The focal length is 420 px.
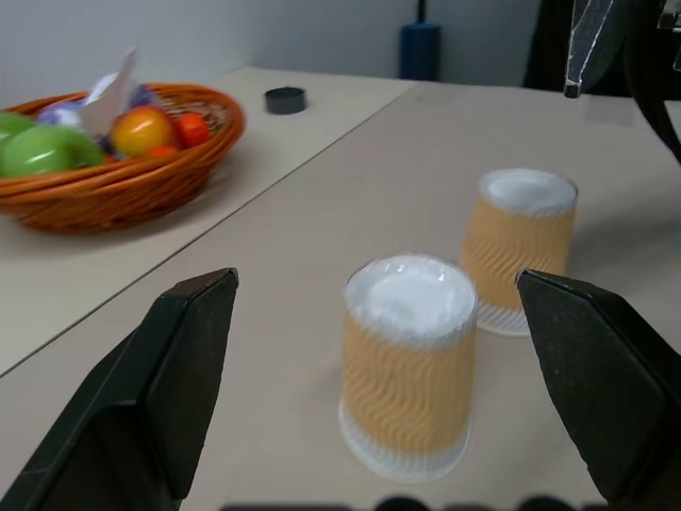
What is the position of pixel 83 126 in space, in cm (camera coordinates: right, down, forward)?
(-25.1, -12.8, 40.6)

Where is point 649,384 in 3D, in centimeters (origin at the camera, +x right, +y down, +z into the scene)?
(4.6, 1.9, 6.1)

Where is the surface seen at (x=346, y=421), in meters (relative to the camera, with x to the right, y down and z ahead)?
(0.003, 0.085, 0.218)

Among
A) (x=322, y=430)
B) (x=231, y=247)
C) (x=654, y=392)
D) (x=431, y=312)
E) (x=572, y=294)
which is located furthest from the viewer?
(x=231, y=247)

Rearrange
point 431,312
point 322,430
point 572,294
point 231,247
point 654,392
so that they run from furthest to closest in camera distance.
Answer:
point 231,247 > point 322,430 > point 431,312 > point 572,294 > point 654,392

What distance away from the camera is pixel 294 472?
204 mm

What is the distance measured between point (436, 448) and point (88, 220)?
325 mm

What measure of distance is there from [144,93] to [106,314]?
0.294 meters

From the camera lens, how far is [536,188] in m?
0.246

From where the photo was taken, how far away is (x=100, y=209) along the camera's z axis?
33.5cm

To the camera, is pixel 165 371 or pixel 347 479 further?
pixel 347 479

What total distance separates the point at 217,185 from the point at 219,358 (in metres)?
0.394

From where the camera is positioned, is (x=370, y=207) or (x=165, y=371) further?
(x=370, y=207)

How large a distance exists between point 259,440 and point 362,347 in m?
0.087

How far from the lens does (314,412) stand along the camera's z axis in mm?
230

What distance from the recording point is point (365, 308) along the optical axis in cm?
18.0

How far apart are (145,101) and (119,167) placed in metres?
0.197

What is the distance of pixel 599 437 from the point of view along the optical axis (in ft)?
0.237

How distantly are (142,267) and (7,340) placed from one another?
10.0 cm

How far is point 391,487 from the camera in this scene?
0.642ft

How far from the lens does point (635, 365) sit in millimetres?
64

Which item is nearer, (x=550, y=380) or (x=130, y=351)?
(x=130, y=351)

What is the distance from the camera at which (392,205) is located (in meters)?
0.402
